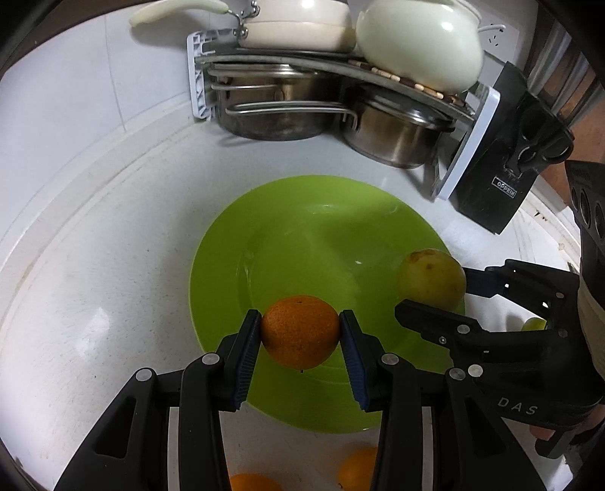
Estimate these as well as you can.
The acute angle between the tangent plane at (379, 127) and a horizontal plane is 85 deg.
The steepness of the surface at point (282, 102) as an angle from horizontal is 12 deg.
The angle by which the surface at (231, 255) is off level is 22 deg.
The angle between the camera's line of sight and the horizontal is 53 deg.
